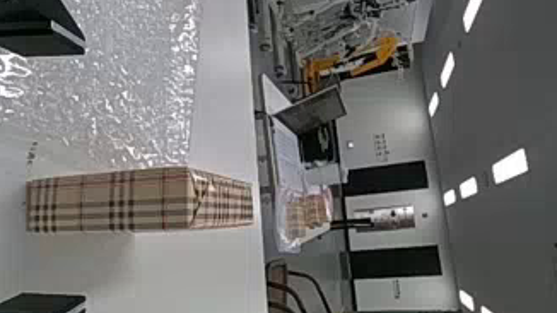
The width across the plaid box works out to 32 millimetres.
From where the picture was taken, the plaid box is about 193 millimetres away.
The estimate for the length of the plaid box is 137 millimetres.
